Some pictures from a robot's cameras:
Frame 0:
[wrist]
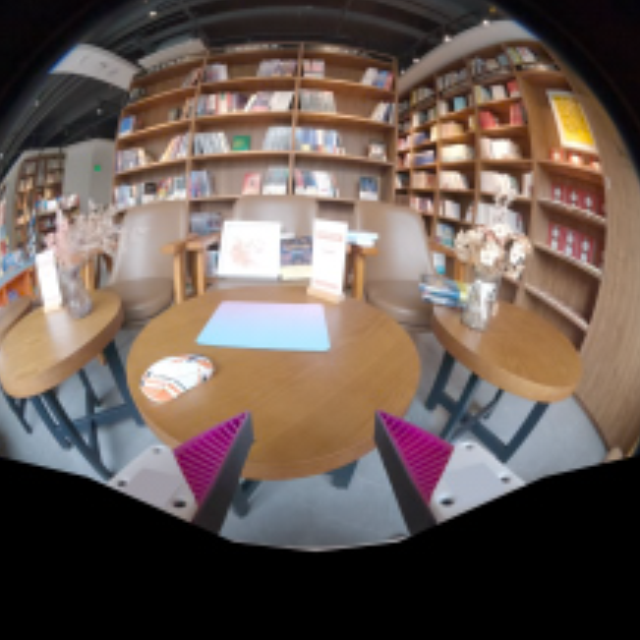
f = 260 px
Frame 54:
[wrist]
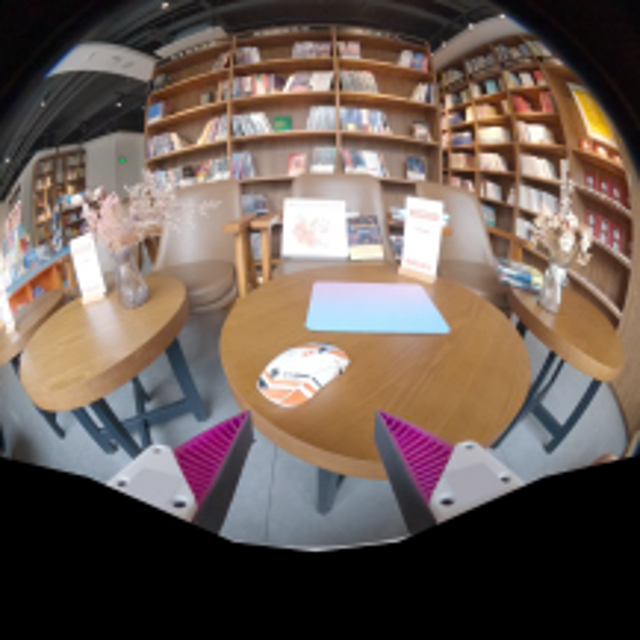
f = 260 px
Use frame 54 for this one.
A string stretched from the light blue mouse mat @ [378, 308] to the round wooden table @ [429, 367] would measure 179 millimetres.
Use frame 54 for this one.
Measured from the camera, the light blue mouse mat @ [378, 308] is 498 millimetres away.
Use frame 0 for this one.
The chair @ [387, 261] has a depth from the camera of 1292 millimetres.
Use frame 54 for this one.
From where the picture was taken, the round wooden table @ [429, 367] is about 351 millimetres away.
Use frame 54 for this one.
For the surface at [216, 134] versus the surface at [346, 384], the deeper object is the surface at [216, 134].
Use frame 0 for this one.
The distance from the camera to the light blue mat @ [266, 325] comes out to 537 millimetres.
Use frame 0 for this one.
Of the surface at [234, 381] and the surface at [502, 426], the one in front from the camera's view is the surface at [234, 381].
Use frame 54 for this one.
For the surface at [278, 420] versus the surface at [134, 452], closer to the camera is the surface at [278, 420].
